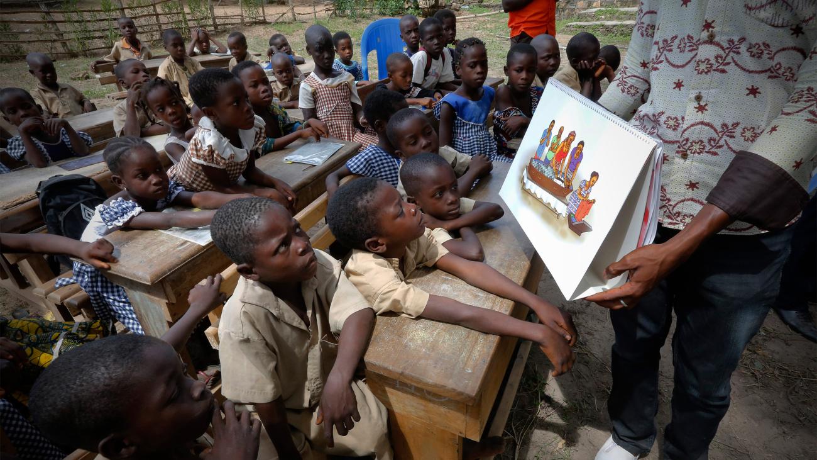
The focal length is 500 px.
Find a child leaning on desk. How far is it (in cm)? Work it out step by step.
Location: (411, 249)
Edges: (328, 207), (574, 357)
Span in pixels = sqrt((574 - 328)**2 + (357 - 207)**2) = 288 px
True span ~ 63.7 cm
Distance from the camera = focal length * true span / span in pixels = 500 * 63.7 / 288 = 110.6 cm
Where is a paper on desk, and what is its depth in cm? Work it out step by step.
Location: (313, 153)
Edges: (283, 160), (342, 146)
Span in pixels = sqrt((342 - 283)**2 + (160 - 146)**2) = 61 px
True span ~ 25.4 cm
Distance from the camera = focal length * true span / span in pixels = 500 * 25.4 / 61 = 208.2 cm
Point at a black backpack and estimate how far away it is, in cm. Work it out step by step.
Location: (68, 204)
Edges: (57, 258), (76, 174)
Span in pixels = sqrt((76 - 57)**2 + (258 - 174)**2) = 86 px
True span ~ 30.2 cm
Distance from the camera = focal length * true span / span in pixels = 500 * 30.2 / 86 = 175.6 cm
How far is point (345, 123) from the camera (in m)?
2.75
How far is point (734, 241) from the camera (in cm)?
97.6
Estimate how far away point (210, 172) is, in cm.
164.8
